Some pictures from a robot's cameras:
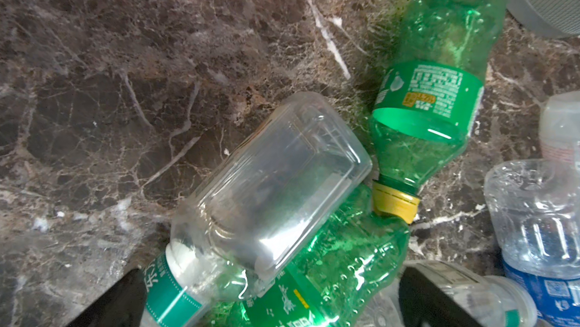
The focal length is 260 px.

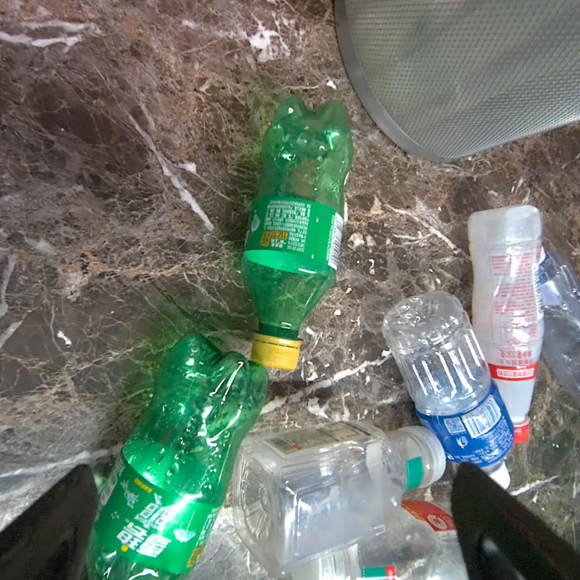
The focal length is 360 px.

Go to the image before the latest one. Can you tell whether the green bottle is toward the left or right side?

right

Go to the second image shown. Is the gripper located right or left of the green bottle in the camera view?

right

